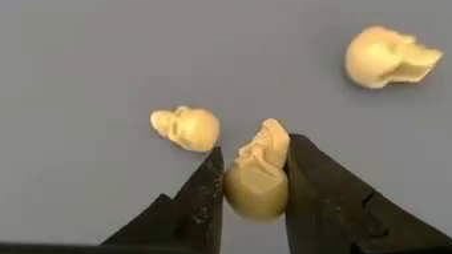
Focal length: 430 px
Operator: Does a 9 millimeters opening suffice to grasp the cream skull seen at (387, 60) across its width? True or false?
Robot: false
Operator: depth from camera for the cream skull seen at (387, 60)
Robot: 153 millimeters
